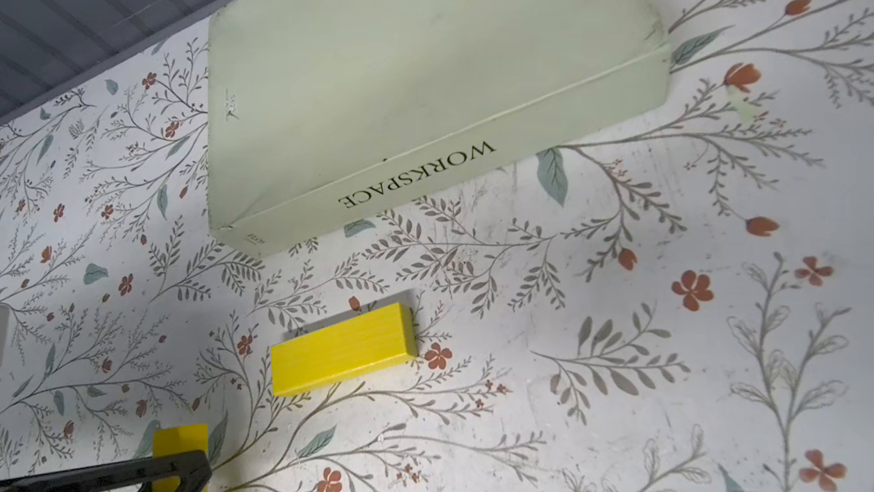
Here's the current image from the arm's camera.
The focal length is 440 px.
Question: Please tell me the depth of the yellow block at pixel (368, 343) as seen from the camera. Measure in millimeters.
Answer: about 242 mm

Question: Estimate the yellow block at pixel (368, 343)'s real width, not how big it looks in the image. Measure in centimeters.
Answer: about 3.1 cm

